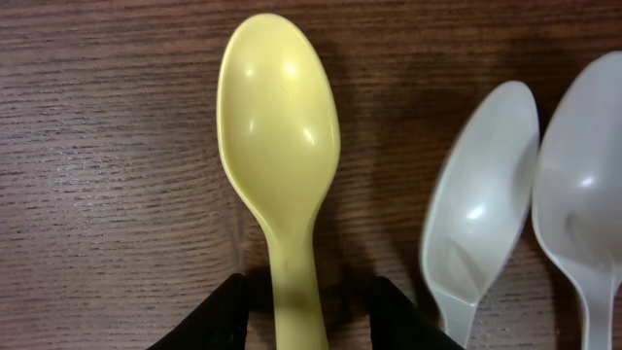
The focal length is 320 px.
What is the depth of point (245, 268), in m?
0.10
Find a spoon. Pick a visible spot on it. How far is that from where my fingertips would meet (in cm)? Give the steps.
Where the fingertips would meet: at (307, 289), depth: about 9.5 cm
Spoon: at (480, 198), depth: about 9.0 cm
Ahead = object depth - fingertip depth = 9.0 - 9.5 = -0.5 cm
Right of the fingertips: about 5.0 cm
Down from the fingertips: about -2.8 cm
Total distance = sqrt(ahead^2 + right^2 + down^2) = sqrt((-0.5)^2 + 5.0^2 + (-2.8)^2) = 5.8 cm
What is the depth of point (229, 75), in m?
0.08
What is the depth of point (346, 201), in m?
0.10
